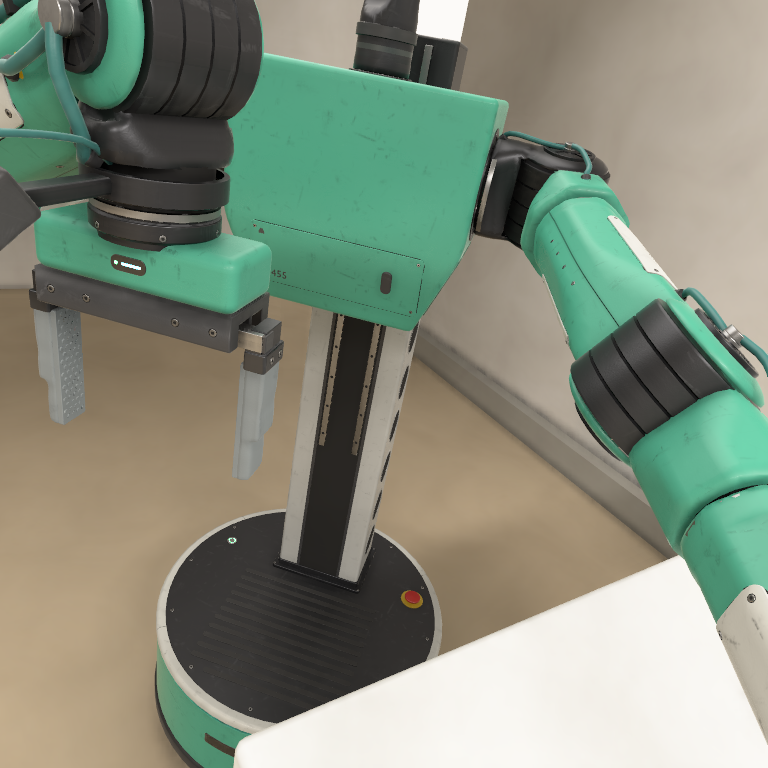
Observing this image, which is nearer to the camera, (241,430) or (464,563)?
(241,430)

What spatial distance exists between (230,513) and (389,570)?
0.673 m

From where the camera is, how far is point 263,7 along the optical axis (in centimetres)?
296.8

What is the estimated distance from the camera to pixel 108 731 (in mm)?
1196

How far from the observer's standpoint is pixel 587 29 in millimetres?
2152

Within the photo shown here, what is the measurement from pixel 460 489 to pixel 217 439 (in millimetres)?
886

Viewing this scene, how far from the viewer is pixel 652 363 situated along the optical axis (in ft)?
1.238

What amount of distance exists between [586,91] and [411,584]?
1.858m

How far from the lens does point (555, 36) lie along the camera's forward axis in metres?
2.273

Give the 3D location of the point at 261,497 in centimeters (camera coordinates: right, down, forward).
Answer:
(-39.0, 36.1, 191.1)

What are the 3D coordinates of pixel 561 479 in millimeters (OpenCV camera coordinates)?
(684, 368, 2318)

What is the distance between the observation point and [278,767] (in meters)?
0.458

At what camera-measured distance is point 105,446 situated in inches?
78.81

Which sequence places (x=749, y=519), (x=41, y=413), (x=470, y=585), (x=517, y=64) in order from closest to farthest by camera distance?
(x=749, y=519) → (x=470, y=585) → (x=41, y=413) → (x=517, y=64)

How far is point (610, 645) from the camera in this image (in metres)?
0.623

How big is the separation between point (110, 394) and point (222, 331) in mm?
2213

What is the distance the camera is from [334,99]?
69.1cm

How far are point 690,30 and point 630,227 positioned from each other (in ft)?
1.966

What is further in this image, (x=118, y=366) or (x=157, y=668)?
(x=118, y=366)

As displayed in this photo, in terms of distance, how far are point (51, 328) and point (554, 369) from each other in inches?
89.60

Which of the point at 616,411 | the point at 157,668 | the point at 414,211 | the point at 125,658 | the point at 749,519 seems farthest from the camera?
the point at 125,658

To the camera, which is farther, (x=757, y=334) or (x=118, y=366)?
(x=118, y=366)

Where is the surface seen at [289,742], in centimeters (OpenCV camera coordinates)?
(-7.5, 28.4, 47.6)
